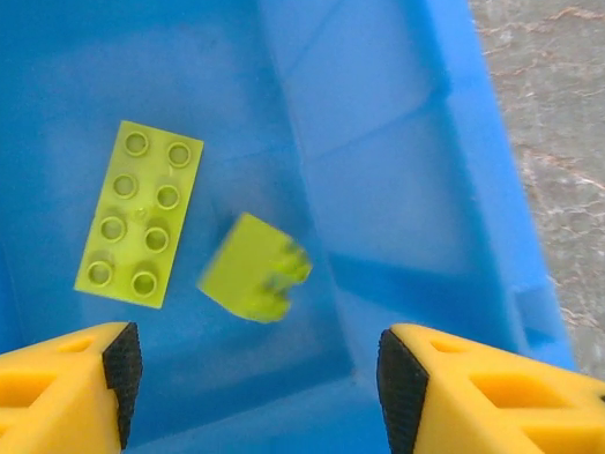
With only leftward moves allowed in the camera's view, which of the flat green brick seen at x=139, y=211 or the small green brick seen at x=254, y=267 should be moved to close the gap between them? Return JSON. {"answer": "the small green brick"}
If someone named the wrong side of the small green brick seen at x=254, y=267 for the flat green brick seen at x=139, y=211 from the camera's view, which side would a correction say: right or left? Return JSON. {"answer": "left"}
